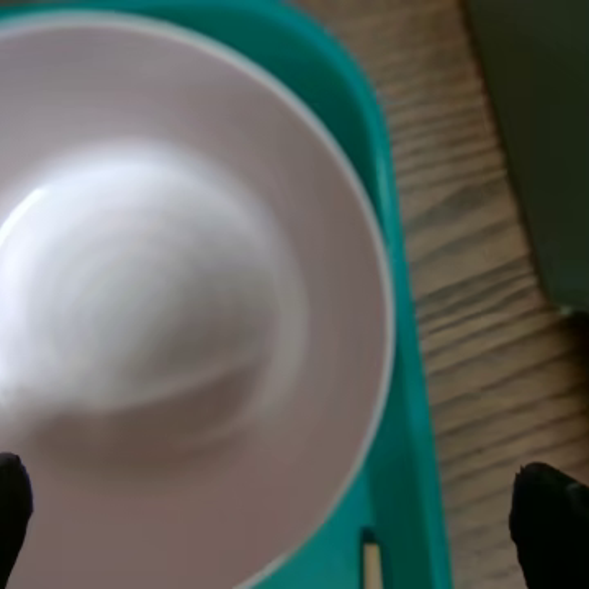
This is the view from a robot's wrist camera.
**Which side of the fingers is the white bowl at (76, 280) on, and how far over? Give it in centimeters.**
5.4cm left

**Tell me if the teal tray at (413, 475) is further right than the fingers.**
yes

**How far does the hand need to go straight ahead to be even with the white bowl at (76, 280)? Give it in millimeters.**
64mm

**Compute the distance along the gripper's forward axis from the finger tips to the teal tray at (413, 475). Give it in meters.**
0.034m

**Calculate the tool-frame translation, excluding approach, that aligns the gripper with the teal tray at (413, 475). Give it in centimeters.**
3.8cm right, then 3.2cm down

